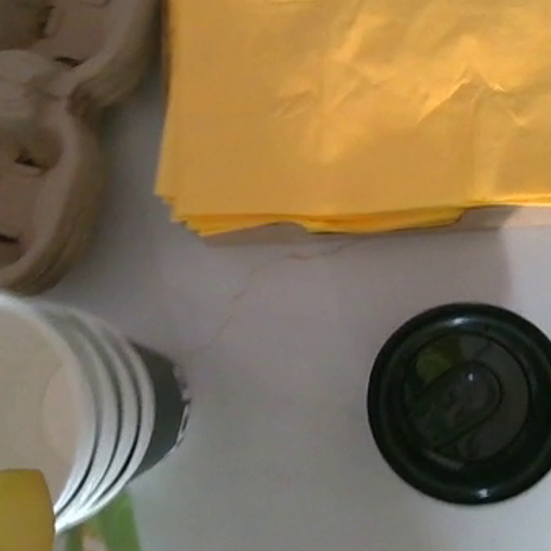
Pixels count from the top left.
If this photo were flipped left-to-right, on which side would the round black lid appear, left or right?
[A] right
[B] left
B

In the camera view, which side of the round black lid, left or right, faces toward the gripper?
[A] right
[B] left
B

